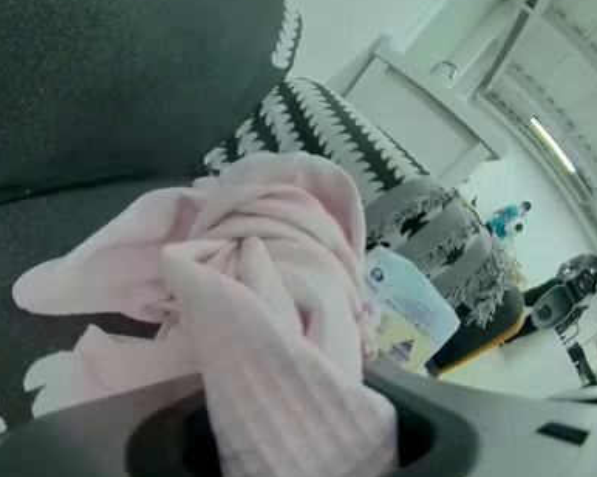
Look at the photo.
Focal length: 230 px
**Question:** Along the viewing direction, how far away is the spot at (166,92)? [m] A rough figure will do. Tell me briefly.
**Answer:** Close to 0.22 metres.

**Question:** Quick check: how far is the spot at (166,92) from the spot at (438,48)? [m] A rough figure will do. Tell me briefly.
**Answer:** Looks like 1.92 metres.

**Question:** Work out how far the spot at (232,64) is from the spot at (259,146). [m] A rough figure will do. Tell me briefly.
**Answer:** Estimated: 0.12 metres.

**Question:** Along the viewing direction, how far away is the spot at (232,64)? [m] A rough figure will do. Tell me briefly.
**Answer:** Somewhere near 0.26 metres.

**Question:** Find the distance between the spot at (438,48) and the camera. [m] A rough figure will do. Tell me briefly.
**Answer:** Depth: 1.24 metres.

